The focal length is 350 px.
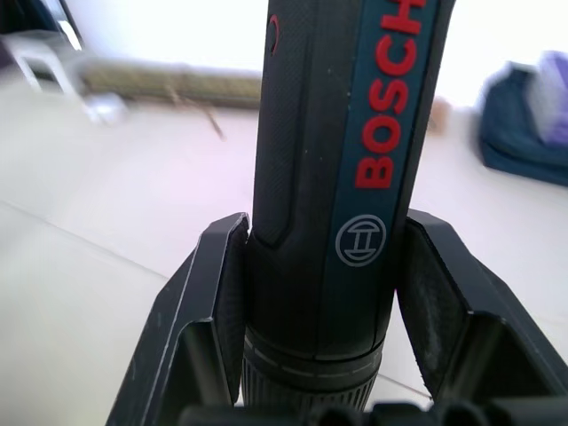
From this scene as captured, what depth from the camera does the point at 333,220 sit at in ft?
0.219

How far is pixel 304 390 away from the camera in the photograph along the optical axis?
3.20 inches

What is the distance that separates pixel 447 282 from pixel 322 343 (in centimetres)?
3.0

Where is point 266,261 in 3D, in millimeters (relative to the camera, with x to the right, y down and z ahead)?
(-4, 11, 76)

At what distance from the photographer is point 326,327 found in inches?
3.00

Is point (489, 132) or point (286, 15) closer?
point (286, 15)

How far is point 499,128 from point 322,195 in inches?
17.70

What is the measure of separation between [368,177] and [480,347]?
35 mm

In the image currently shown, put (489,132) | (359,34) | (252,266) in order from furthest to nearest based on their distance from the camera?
(489,132) > (252,266) > (359,34)

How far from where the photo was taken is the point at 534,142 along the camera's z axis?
0.387 m

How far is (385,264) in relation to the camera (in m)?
0.074

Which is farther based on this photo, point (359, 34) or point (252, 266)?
point (252, 266)

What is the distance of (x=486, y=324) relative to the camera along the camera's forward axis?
2.30 inches

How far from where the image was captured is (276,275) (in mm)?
75

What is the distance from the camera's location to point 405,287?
8.2 centimetres

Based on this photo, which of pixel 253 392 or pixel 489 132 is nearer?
pixel 253 392

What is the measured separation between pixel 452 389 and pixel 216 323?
1.75 inches

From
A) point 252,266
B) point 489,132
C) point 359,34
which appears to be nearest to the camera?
point 359,34

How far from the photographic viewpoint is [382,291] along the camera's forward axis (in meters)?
0.077

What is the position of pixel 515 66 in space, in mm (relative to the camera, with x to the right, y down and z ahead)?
(299, -188, 453)

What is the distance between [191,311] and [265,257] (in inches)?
0.83

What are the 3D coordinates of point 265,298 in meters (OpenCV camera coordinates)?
(-0.004, 0.019, 0.078)

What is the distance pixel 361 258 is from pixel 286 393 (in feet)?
0.127
